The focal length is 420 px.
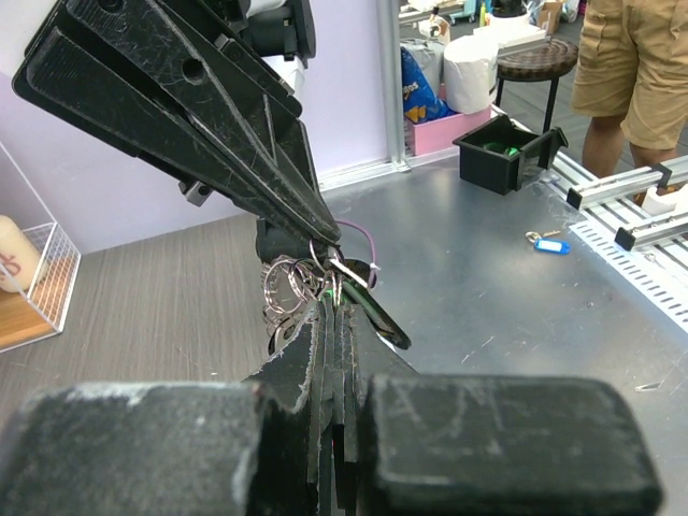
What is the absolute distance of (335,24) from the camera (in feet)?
2.28

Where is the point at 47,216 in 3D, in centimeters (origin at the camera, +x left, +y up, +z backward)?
(52.2, 7.7, -73.4)

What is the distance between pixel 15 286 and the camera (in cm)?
68.3

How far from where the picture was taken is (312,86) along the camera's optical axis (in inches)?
29.43

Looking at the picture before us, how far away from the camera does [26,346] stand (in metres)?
0.63

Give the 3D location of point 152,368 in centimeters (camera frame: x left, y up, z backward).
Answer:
(26.2, -14.6, -56.9)

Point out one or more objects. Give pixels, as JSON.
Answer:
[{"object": "rings", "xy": [288, 288]}]

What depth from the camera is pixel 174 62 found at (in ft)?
0.48

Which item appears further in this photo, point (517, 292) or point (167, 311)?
point (167, 311)

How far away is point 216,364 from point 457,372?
31.0 centimetres

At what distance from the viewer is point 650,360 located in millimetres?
478

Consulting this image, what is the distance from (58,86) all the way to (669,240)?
0.74 metres

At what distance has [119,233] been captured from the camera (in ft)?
2.62

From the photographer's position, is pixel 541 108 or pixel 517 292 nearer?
pixel 517 292

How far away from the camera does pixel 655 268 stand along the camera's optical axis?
0.57m

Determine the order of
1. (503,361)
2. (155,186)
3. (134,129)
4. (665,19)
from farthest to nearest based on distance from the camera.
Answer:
(665,19)
(155,186)
(503,361)
(134,129)

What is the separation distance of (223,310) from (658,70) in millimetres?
1170

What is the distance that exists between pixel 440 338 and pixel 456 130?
49.1 cm
